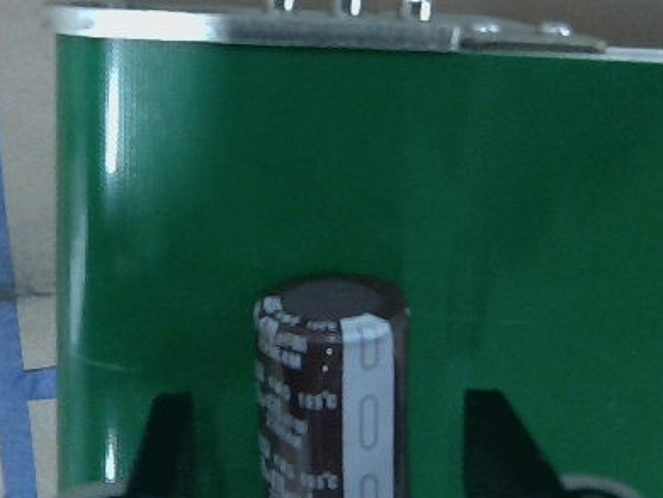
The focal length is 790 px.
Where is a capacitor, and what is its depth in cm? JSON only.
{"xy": [330, 332], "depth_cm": 15.0}
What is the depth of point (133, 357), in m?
0.17
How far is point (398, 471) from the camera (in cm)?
16.0
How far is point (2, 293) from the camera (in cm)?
23.4
